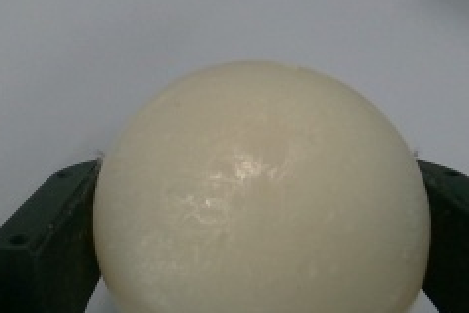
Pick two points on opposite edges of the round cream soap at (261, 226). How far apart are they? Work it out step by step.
Real size ≈ 6.0 cm
Endpoints: (93, 226), (428, 226)
Size in the image = 428 - 93 = 335 px
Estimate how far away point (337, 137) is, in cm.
7.5
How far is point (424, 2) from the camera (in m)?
0.175
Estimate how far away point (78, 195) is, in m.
0.082
